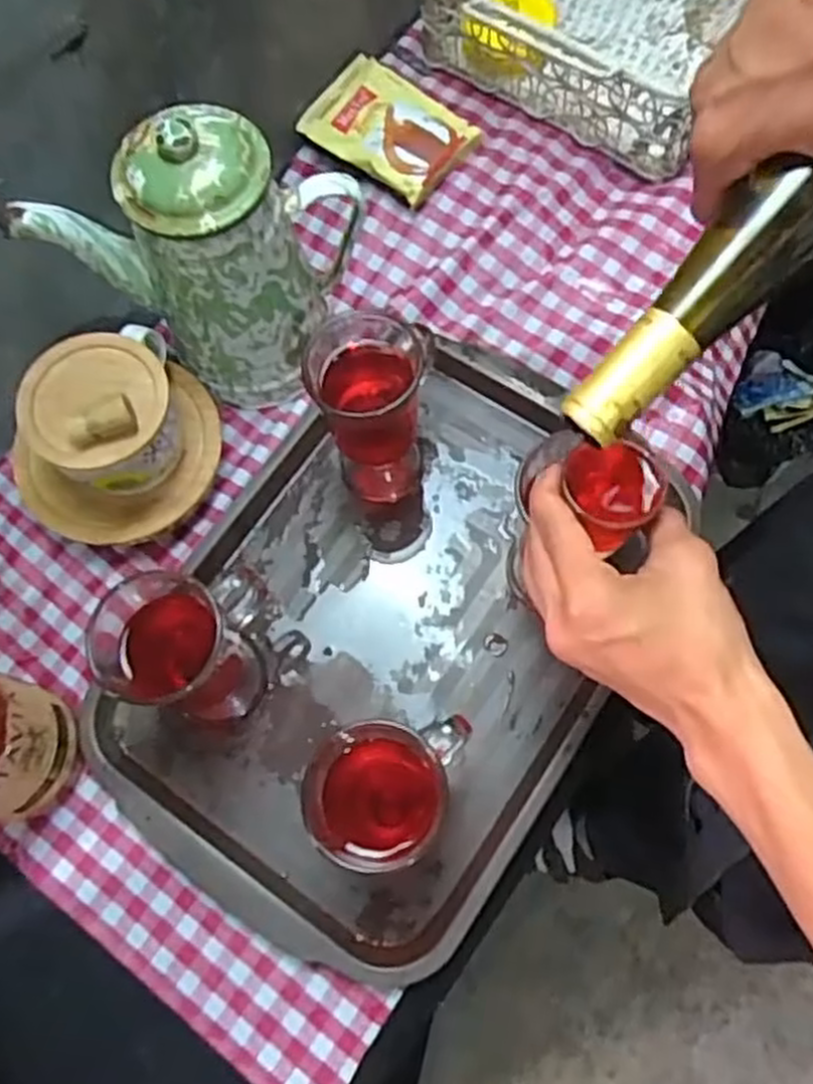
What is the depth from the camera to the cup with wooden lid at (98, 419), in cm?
54.4
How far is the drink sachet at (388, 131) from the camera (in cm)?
65.1
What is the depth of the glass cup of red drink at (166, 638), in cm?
52.2
